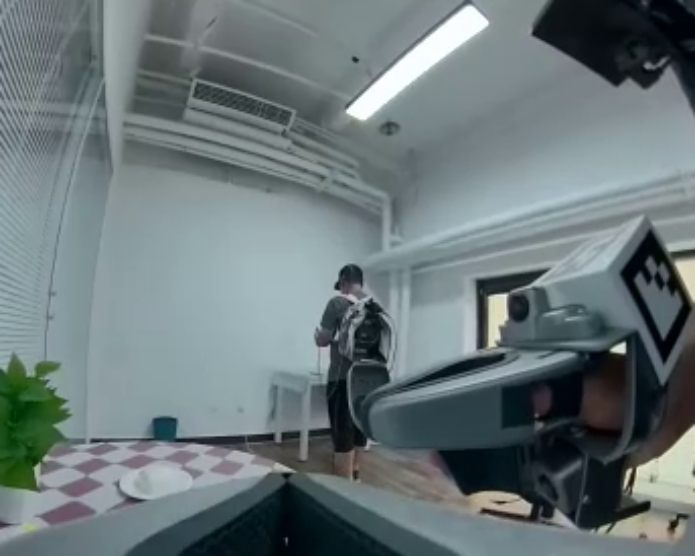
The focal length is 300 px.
Query: camera to the strip light distance pls
No need to be exact.
Result: 1.9m.
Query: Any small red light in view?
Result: No.
Query: What distance is the surface at column 300, row 84 from the camera at? No need to be exact.
Result: 2.7m.
Query: Need to know the nearer one: the surface at column 69, row 136 or the surface at column 213, row 88.
Result: The surface at column 69, row 136.
